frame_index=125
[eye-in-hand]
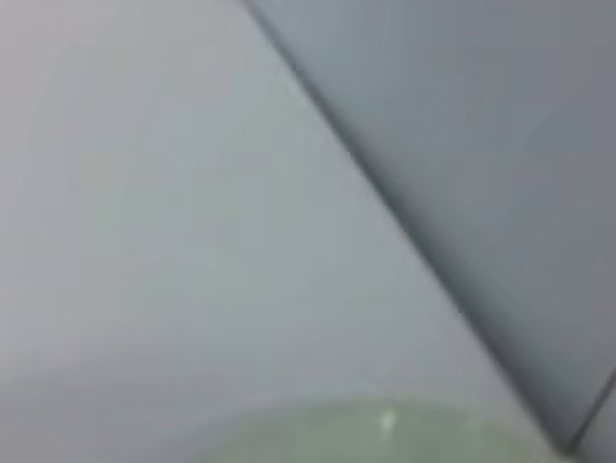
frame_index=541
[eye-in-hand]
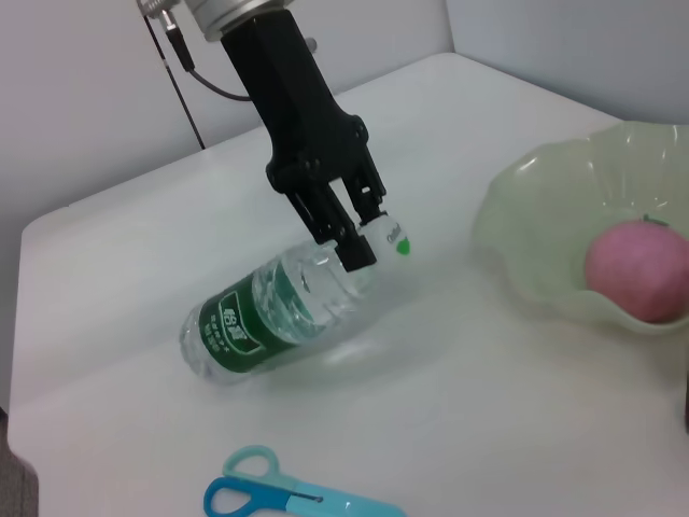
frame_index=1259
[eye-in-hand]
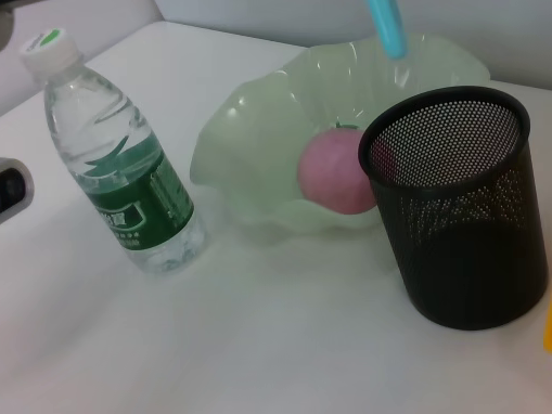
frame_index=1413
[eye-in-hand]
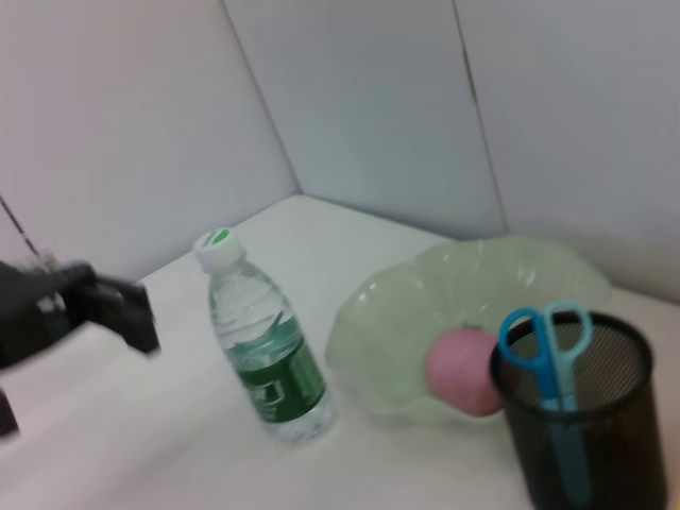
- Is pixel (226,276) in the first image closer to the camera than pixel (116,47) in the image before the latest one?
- yes
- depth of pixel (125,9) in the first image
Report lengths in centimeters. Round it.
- 67cm
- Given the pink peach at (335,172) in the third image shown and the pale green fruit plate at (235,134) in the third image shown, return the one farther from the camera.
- the pale green fruit plate
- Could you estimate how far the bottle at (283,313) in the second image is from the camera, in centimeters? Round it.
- 39cm
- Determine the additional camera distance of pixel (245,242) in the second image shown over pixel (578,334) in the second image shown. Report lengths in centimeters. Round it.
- 20cm
